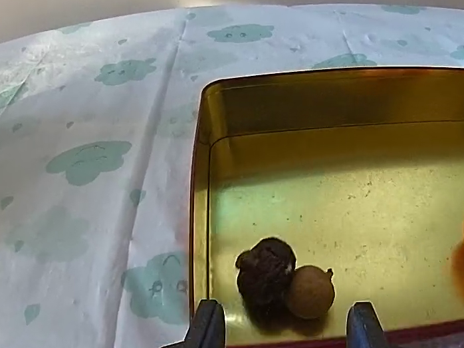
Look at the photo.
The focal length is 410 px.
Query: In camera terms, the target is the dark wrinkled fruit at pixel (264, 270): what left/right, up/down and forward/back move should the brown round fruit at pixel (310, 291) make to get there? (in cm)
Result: Left 2cm, up 1cm, back 0cm
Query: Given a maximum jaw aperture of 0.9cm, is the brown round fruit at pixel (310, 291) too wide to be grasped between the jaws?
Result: Yes
